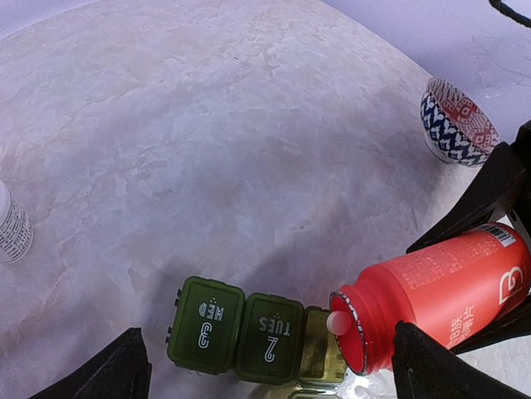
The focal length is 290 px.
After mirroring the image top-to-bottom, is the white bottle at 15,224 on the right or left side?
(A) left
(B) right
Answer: (A) left
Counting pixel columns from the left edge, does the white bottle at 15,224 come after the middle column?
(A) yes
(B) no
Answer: (B) no
